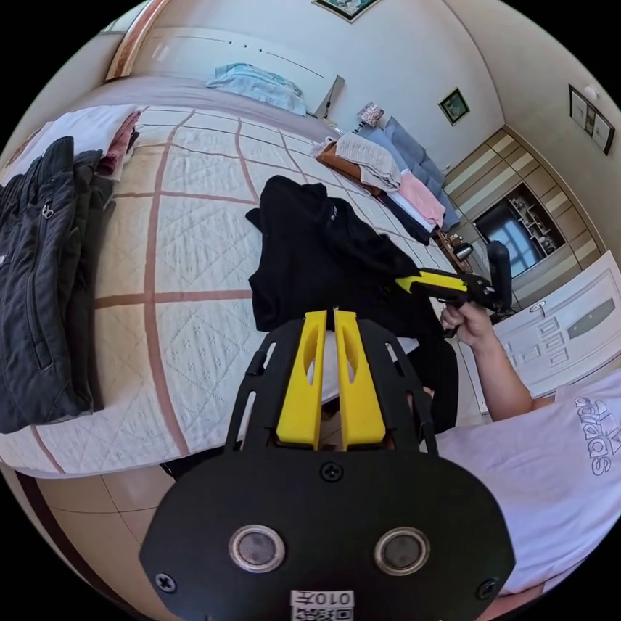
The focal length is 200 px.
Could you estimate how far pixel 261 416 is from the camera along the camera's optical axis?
0.066 m

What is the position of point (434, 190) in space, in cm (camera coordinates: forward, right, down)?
(260.7, 199.1, -197.7)

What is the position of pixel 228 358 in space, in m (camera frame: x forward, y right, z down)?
(0.210, -0.090, 0.051)

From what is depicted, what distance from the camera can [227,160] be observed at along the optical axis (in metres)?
0.378

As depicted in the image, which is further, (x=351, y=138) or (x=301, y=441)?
(x=351, y=138)

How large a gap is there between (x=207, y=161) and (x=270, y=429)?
0.504 metres

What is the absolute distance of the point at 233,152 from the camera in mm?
408

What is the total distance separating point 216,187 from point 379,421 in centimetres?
41.6

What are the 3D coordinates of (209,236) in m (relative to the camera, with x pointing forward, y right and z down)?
(0.260, -0.144, -0.105)

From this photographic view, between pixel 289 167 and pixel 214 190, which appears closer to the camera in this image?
pixel 214 190

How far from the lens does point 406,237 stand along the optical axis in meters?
0.721

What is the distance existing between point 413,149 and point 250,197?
296.4 cm

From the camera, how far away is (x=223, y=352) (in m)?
0.209

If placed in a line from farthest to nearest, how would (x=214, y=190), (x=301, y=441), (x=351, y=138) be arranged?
(x=351, y=138) → (x=214, y=190) → (x=301, y=441)

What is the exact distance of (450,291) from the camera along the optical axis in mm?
247

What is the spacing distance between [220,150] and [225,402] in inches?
21.45

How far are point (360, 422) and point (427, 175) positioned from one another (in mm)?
3631

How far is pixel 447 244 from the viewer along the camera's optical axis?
2064mm

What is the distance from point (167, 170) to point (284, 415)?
1.471ft

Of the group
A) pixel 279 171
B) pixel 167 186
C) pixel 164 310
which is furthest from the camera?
pixel 279 171

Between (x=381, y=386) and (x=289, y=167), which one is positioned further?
(x=289, y=167)

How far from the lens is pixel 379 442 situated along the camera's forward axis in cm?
5.8

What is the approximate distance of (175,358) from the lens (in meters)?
0.178
